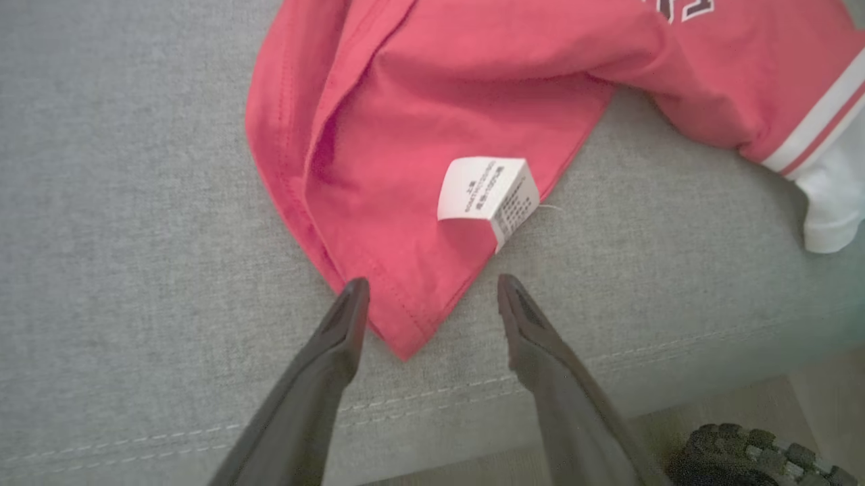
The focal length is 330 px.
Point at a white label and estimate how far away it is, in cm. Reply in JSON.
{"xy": [488, 186], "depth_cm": 11.1}
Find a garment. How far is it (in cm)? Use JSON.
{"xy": [403, 85], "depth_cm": 12.6}
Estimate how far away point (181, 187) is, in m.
0.125
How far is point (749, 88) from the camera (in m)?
0.159
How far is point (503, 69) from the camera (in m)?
0.128
